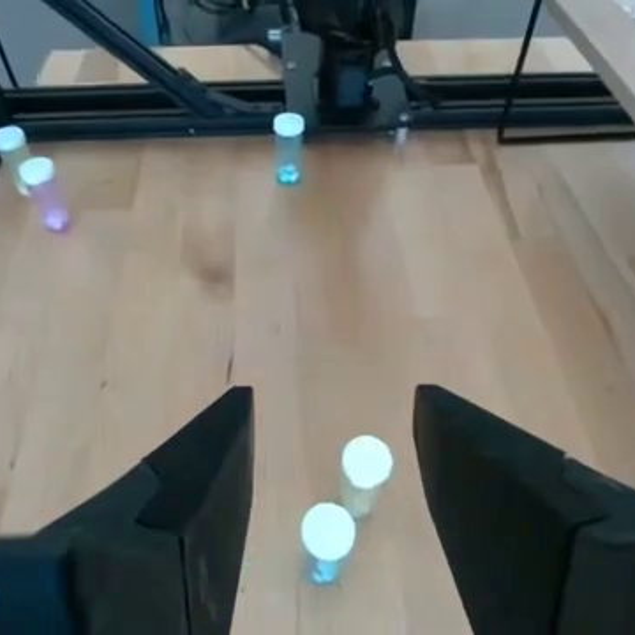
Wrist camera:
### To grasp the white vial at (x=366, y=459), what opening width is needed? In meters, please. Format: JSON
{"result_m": 0.024}

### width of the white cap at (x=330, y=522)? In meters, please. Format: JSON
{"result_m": 0.026}

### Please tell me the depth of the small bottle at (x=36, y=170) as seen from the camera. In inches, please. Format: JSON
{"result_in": 18.5}

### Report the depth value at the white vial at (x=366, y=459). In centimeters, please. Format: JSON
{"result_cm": 30.7}

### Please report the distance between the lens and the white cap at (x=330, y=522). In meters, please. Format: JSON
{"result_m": 0.285}

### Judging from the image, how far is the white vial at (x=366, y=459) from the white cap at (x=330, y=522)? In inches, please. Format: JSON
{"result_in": 1.6}

